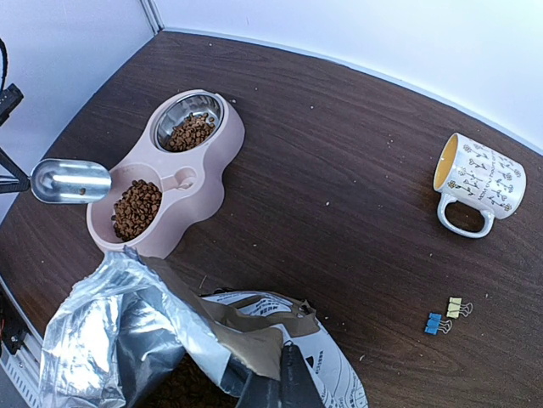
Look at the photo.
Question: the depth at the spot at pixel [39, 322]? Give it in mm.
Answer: 337 mm

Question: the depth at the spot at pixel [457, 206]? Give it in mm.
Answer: 366 mm

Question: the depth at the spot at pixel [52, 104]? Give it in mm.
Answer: 497 mm

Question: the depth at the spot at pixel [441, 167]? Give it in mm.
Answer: 384 mm

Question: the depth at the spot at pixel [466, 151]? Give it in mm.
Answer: 307 mm

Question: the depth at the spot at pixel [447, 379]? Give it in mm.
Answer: 270 mm

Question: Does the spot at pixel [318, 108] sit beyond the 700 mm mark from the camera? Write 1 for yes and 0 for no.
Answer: 0

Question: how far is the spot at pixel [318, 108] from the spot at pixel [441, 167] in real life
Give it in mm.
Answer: 222 mm

